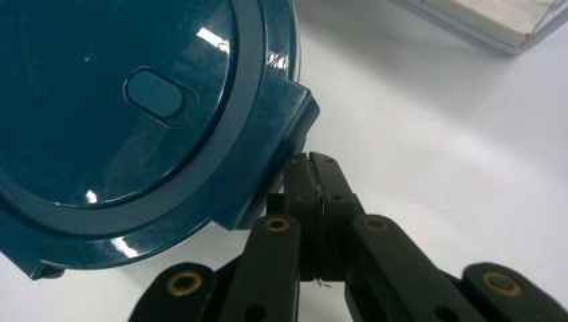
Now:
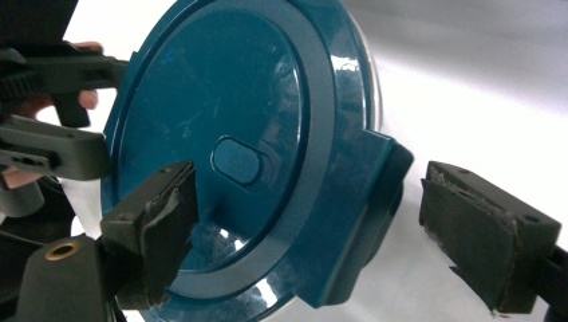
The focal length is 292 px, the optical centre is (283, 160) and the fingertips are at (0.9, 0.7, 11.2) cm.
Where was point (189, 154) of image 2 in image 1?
[93, 80]
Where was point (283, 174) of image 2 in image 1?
[207, 111]
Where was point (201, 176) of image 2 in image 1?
[107, 104]
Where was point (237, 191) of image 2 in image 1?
[153, 123]
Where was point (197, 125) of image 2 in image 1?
[106, 50]
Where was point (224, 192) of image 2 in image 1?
[137, 125]
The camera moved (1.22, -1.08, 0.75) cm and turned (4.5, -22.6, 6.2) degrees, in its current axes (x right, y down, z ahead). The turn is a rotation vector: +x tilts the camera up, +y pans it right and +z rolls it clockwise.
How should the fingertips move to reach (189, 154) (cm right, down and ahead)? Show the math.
Same point in image 1: (93, 80)
Lens distortion: small
Corrected for the turn = (93, 80) rotated by (-4.5, 22.6, -6.2) degrees = (226, 126)
Disparity in x = 226 - 189 = 37 px
Pixels from centre = 226 - 283 = -57 px
Depth = (focal length * move right - pixels from centre * move ahead) / disparity = (292 * 1.22 - (-57) * 0.75) / 37 = (356.24 - (-42.75)) / 37 = 398.99 / 37 = 10.8 cm
Right of the camera = (x - centre x) * depth / focal length = (189 - 283) * 10.8 / 292 = -3.5 cm
Down from the camera = (y - centre y) * depth / focal length = (154 - 160) * 10.8 / 292 = -0.2 cm
From the fingertips = (right, down, depth) - fingertips = (-3.5, -0.2, 10.8) - (0.9, 0.7, 11.2) = (-4.4, -0.9, -0.4) cm
Between the fingers? maybe
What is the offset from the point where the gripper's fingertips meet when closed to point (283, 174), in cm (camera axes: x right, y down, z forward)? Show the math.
Same point in image 1: (207, 111)
Lens distortion: small
Corrected for the turn = (207, 111) rotated by (-4.5, 22.6, -6.2) degrees = (321, 138)
Disparity in x = 321 - 283 = 38 px
Pixels from centre = 321 - 283 = 38 px
Depth = (focal length * move right - pixels from centre * move ahead) / disparity = (292 * 1.22 - 38 * 0.75) / 38 = (356.24 - 28.5) / 38 = 327.74 / 38 = 8.6 cm
Right of the camera = (x - centre x) * depth / focal length = (283 - 283) * 8.6 / 292 = 0.0 cm
Down from the camera = (y - centre y) * depth / focal length = (174 - 160) * 8.6 / 292 = 0.4 cm
From the fingertips = (right, down, depth) - fingertips = (0.0, 0.4, 8.6) - (0.9, 0.7, 11.2) = (-0.9, -0.3, -2.6) cm
Between the fingers? maybe
